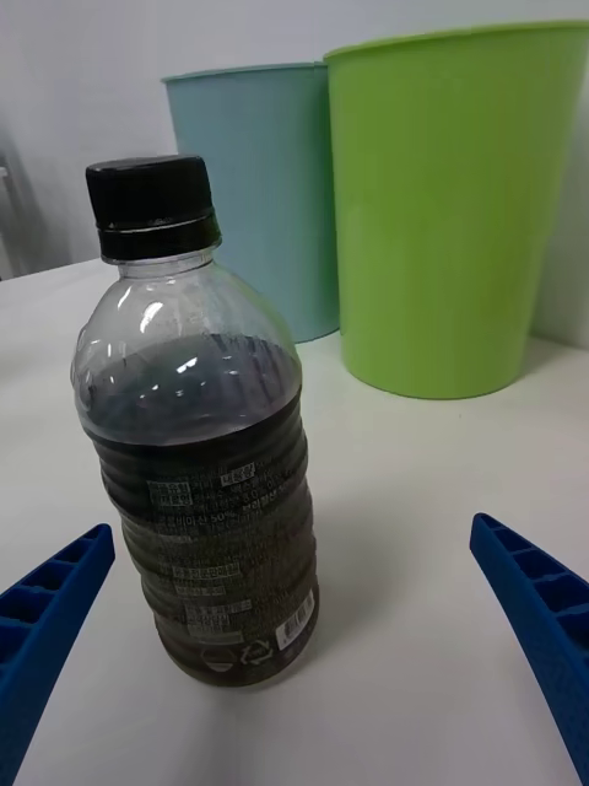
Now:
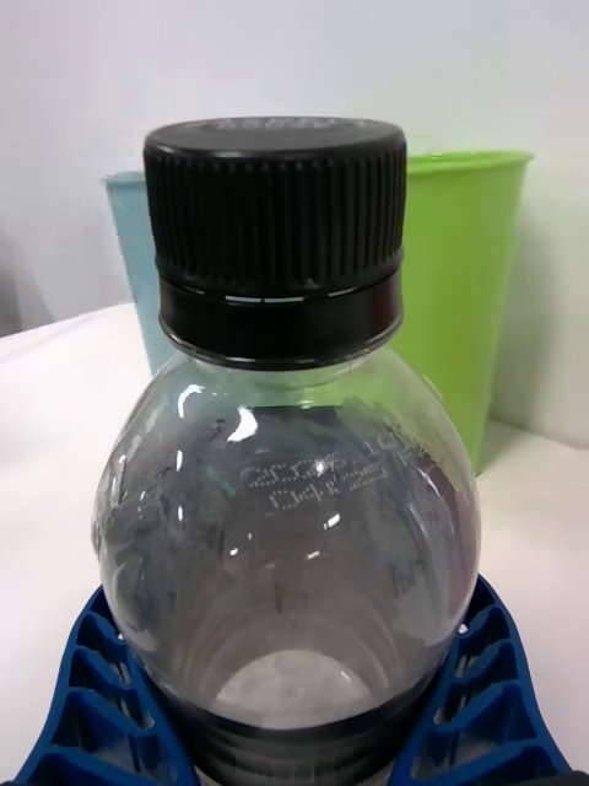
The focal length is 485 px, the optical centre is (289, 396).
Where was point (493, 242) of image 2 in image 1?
[552, 116]
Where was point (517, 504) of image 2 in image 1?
[557, 405]
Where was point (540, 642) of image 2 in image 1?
[572, 512]
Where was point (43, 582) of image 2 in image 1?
hidden
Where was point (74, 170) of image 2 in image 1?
[127, 105]
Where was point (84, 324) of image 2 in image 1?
hidden
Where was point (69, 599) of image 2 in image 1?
hidden
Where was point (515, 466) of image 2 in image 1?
[558, 375]
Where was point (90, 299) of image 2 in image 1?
hidden
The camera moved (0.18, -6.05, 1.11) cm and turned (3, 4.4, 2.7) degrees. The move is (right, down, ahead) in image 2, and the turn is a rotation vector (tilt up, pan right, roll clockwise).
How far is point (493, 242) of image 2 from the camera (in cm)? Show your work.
Same point in image 1: (552, 116)
Lens distortion: small
Without the rotation = (552, 116) rotated by (-3, -4.4, -2.7) degrees = (487, 148)
Shift in y = 148 − 242 = -94 px
Pixels from centre = 148 − 396 = -248 px
Depth = (focal length × move down − pixels from centre × move ahead) ÷ shift = (485 × (-6.05) − (-248) × 1.11) ÷ (-94) = (-2934.25 − (-275.28)) ÷ (-94) = -2658.97 ÷ (-94) = 28.3 cm
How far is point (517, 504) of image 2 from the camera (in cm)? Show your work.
Same point in image 1: (557, 405)
Lens distortion: small
Without the rotation = (557, 405) rotated by (-3, -4.4, -2.7) degrees = (511, 418)
Shift in y = 418 − 504 = -86 px
Pixels from centre = 418 − 396 = 22 px
Depth = (focal length × move down − pixels from centre × move ahead) ÷ shift = (485 × (-6.05) − 22 × 1.11) ÷ (-86) = (-2934.25 − 24.42) ÷ (-86) = -2958.67 ÷ (-86) = 34.4 cm
